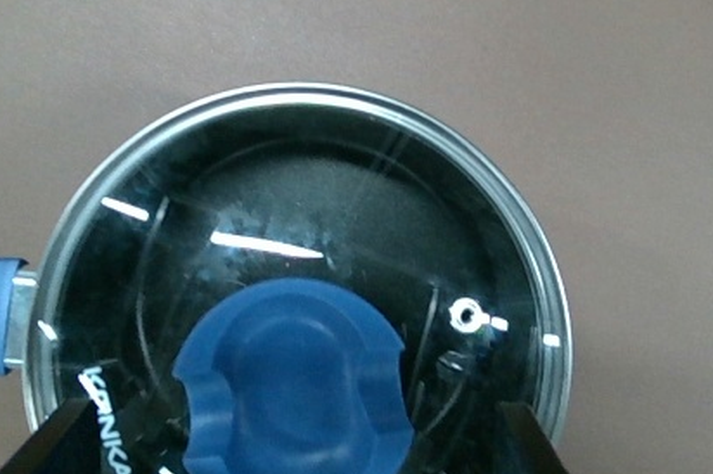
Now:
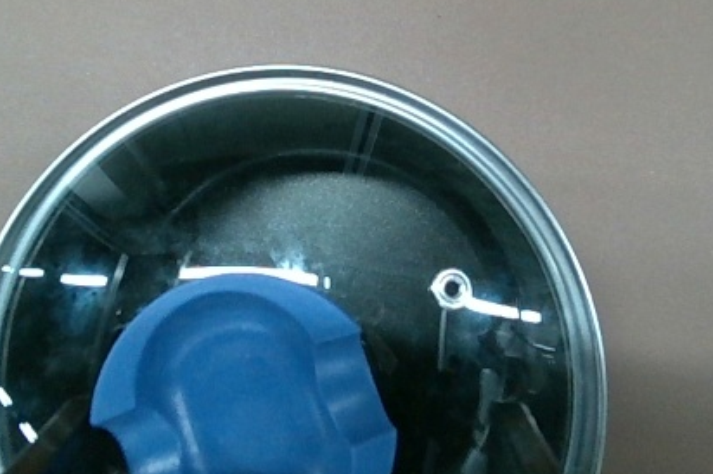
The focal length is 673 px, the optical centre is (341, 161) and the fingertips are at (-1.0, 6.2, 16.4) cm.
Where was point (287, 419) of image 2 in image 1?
[324, 401]
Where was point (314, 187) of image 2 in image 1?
[340, 176]
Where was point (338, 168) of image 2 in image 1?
[365, 163]
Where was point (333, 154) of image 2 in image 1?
[363, 151]
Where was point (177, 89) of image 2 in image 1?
[254, 91]
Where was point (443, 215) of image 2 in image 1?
[446, 224]
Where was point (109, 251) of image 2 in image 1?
[154, 193]
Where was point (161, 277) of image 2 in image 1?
[201, 235]
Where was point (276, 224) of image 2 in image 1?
[308, 207]
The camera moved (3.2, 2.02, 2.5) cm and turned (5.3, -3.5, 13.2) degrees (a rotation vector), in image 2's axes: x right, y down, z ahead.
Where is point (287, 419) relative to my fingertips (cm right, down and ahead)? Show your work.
Match in image 1: (324, 401)
Lens distortion: small
Corrected for the turn = (324, 401) rotated by (-5.3, 3.5, -13.2) degrees = (430, 467)
Parallax in x = 430 - 287 = 143 px
Pixels from centre = 430 - 341 = 89 px
Depth = (focal length * move right - pixels from centre * move ahead) / parallax = (673 * 3.2 - 89 * 2.5) / 143 = (2153.6 - 222.5) / 143 = 1931.1 / 143 = 13.5 cm
Right of the camera = (x - centre x) * depth / focal length = (287 - 341) * 13.5 / 673 = -1.1 cm
Down from the camera = (y - centre y) * depth / focal length = (419 - 161) * 13.5 / 673 = 5.2 cm
From the fingertips = (right, down, depth) - fingertips = (-1.1, 5.2, 13.5) - (-1.0, 6.2, 16.4) = (-0.1, -1.0, -2.9) cm
Is that point where the fingertips would close? maybe
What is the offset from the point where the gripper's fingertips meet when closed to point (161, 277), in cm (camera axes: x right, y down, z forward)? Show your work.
Match in image 1: (201, 235)
Lens distortion: small
Corrected for the turn = (201, 235) rotated by (-5.3, 3.5, -13.2) degrees = (269, 323)
Parallax in x = 269 - 161 = 108 px
Pixels from centre = 269 - 341 = -72 px
Depth = (focal length * move right - pixels from centre * move ahead) / parallax = (673 * 3.2 - (-72) * 2.5) / 108 = (2153.6 - (-180)) / 108 = 2333.6 / 108 = 21.6 cm
Right of the camera = (x - centre x) * depth / focal length = (161 - 341) * 21.6 / 673 = -5.8 cm
Down from the camera = (y - centre y) * depth / focal length = (277 - 161) * 21.6 / 673 = 3.7 cm
From the fingertips = (right, down, depth) - fingertips = (-5.8, 3.7, 21.6) - (-1.0, 6.2, 16.4) = (-4.8, -2.5, 5.2) cm
Is that point where the fingertips would close? no
